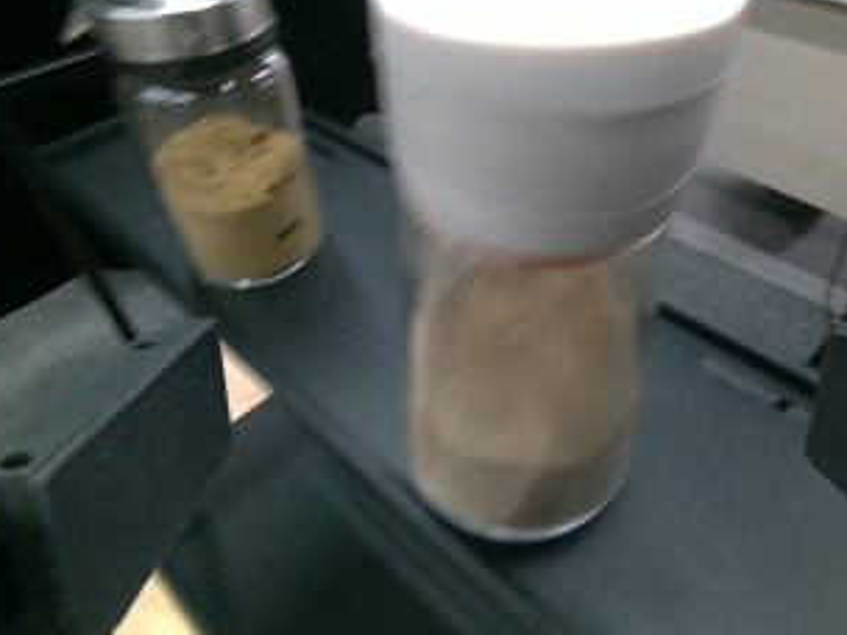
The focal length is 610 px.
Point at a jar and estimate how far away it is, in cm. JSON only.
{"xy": [185, 29], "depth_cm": 17.6}
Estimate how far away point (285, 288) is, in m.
0.240
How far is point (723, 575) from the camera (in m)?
0.161
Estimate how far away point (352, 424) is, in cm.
19.2
